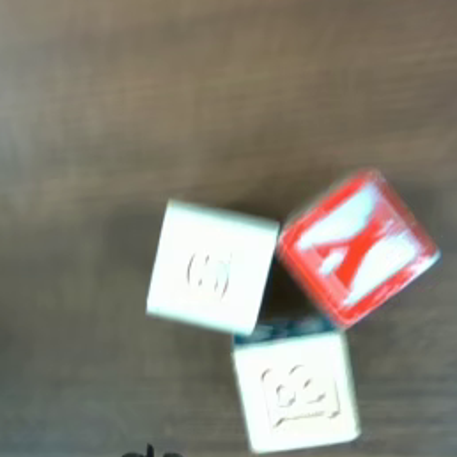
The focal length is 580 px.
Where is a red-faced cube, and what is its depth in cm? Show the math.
Position in the image: (358, 247)
Opposite edges: (304, 286), (407, 208)
Size in pixels = √((407 - 304)² + (286 - 208)²) = 129 px
True size ≈ 3.3 cm
Distance from the camera = focal length · true size / size in pixels = 580 · 3.3 / 129 = 14.8 cm
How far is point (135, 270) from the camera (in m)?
0.191
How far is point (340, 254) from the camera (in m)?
0.152
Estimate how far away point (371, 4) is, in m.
0.171
